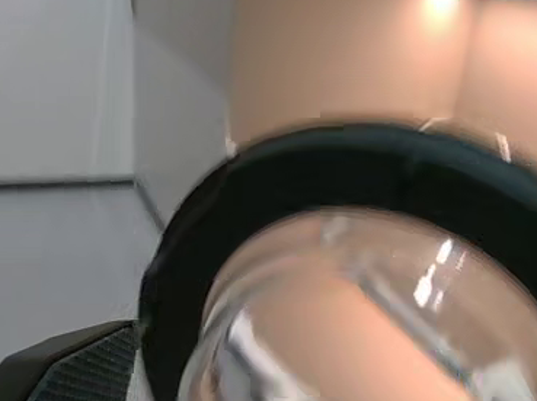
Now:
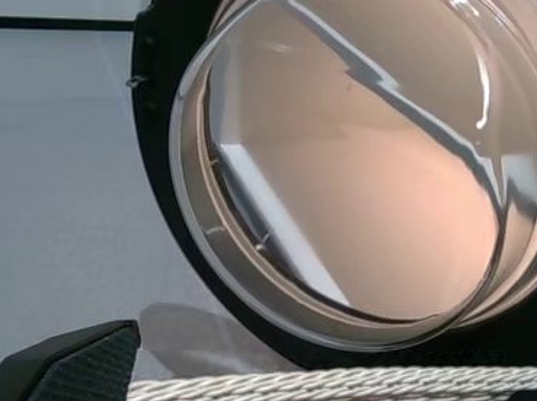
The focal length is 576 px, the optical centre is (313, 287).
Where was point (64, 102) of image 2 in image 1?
[61, 265]
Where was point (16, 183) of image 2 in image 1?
hidden
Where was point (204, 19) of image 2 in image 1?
[207, 282]
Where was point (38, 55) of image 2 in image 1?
[36, 217]
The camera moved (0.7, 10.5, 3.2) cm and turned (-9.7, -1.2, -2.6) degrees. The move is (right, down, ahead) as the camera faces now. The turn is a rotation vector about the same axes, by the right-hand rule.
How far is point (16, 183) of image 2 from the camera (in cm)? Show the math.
Same point in image 1: hidden, so can't triangulate
Estimated depth: about 95.6 cm
